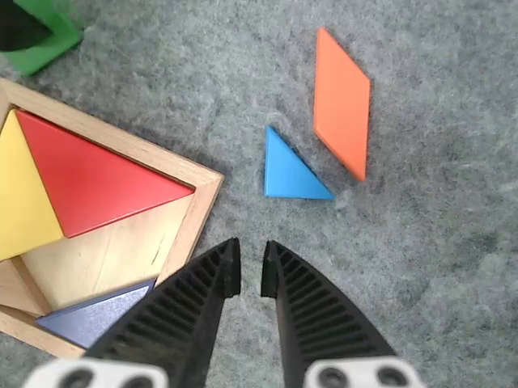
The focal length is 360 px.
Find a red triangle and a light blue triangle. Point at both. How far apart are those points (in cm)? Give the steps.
Red triangle: pixel (95, 187), depth ≈ 17.8 cm
Light blue triangle: pixel (288, 178), depth ≈ 17.6 cm
Offset across the image ≈ 9.4 cm
Depth offset = 17.8 − 17.6 = 0.2 cm
Total distance = √(offset across the image² + depth offset²) = √(9.4² + 0.2²) = 9.4 cm
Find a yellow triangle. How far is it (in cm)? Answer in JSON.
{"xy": [29, 225], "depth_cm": 17.9}
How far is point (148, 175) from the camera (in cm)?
17.7
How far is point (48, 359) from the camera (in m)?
0.20
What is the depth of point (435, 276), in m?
0.19
